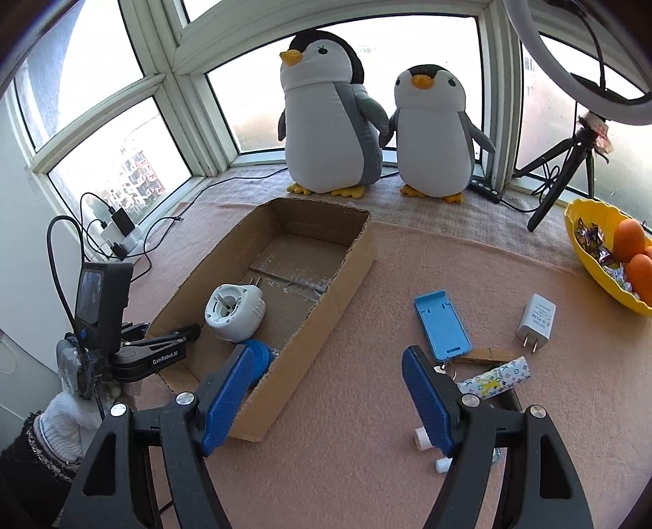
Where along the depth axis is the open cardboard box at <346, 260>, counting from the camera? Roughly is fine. Approximately 23 cm
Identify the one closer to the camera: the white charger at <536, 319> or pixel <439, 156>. The white charger at <536, 319>
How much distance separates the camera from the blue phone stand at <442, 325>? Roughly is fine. Approximately 22 cm
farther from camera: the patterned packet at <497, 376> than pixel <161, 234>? No
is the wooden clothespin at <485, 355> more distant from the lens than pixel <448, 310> No
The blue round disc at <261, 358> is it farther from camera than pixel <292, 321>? No
